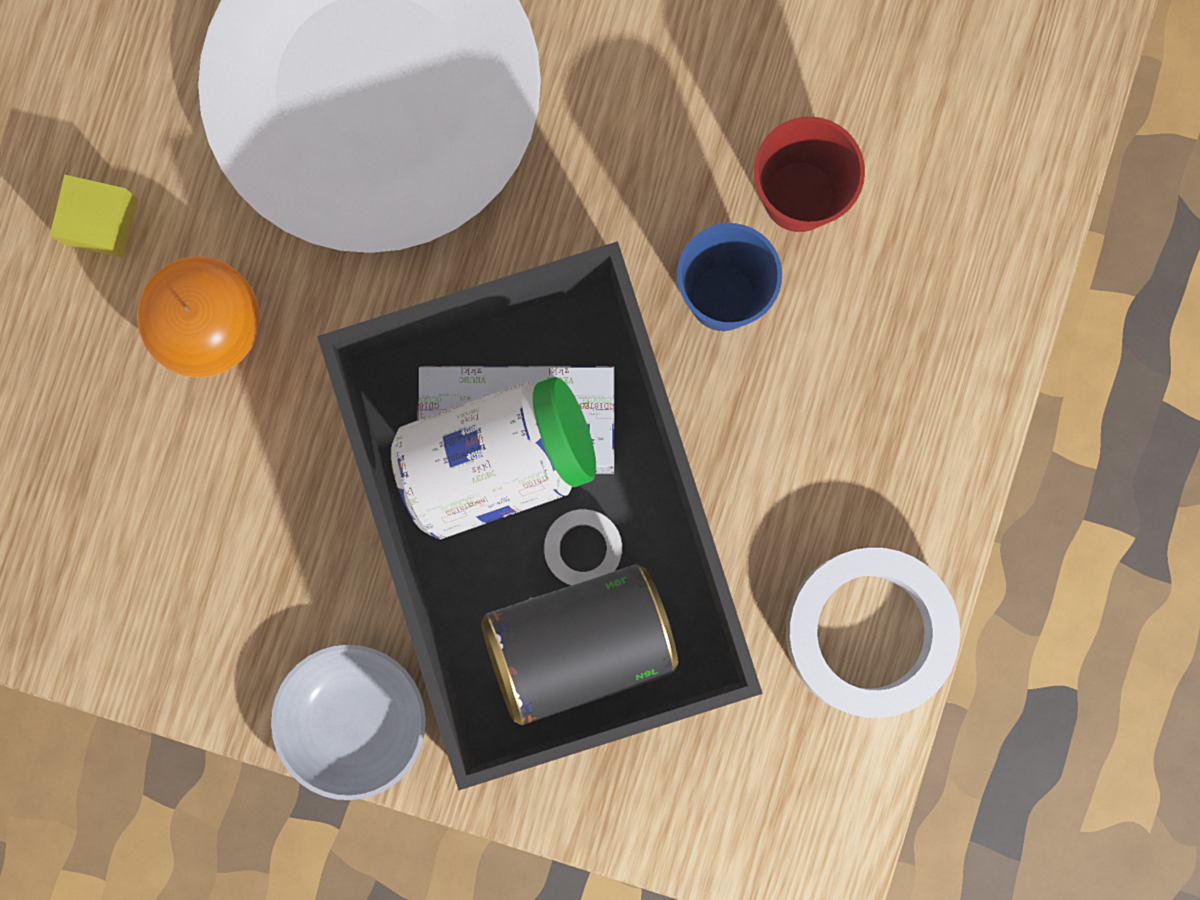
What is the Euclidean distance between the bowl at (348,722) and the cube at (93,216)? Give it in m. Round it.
0.4 m.
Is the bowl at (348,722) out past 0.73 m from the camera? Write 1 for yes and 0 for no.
1
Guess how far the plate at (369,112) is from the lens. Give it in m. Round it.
1.7 m.
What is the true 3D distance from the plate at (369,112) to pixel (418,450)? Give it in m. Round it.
0.3 m.
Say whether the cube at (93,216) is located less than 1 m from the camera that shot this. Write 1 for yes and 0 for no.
0
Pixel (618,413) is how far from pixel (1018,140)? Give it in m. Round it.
0.3 m.
